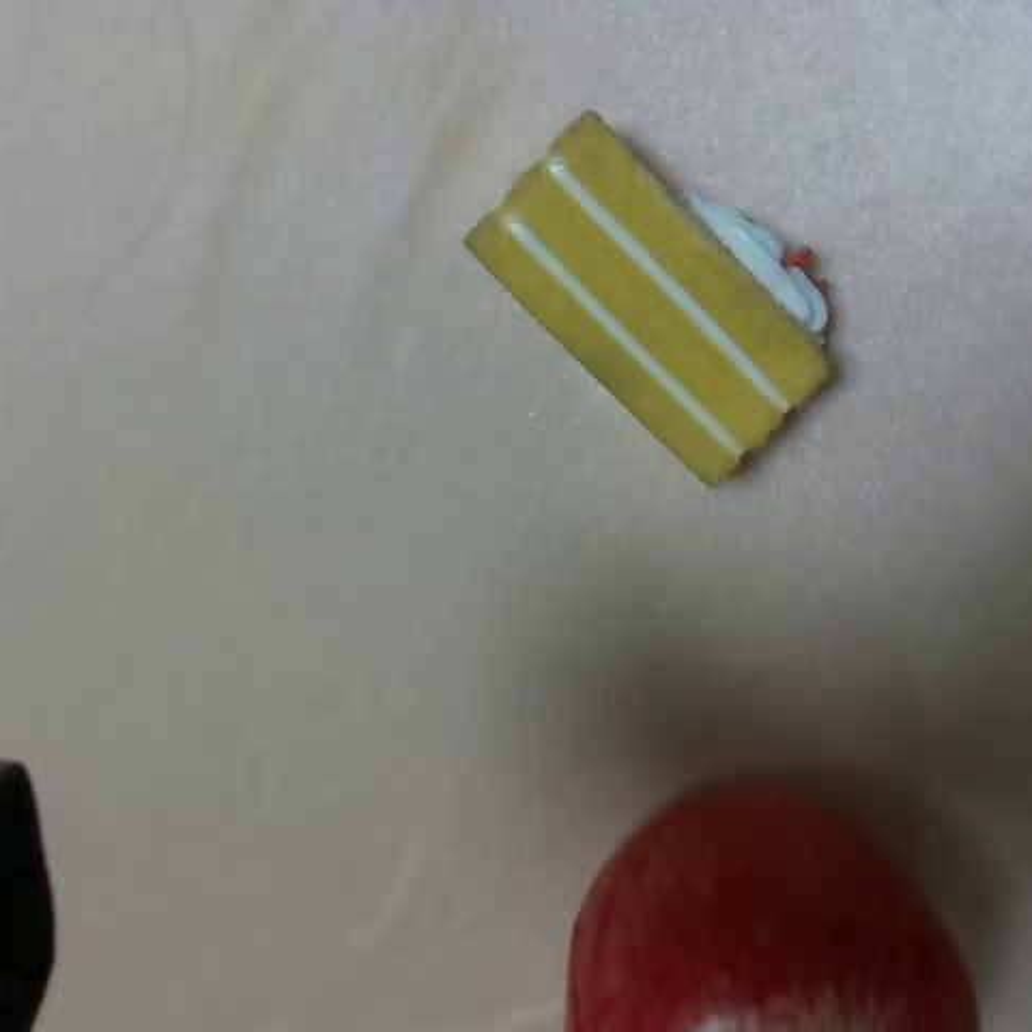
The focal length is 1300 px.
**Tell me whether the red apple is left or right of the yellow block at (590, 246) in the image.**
right

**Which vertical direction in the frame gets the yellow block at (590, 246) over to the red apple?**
down

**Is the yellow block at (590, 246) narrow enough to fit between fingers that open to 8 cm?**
yes

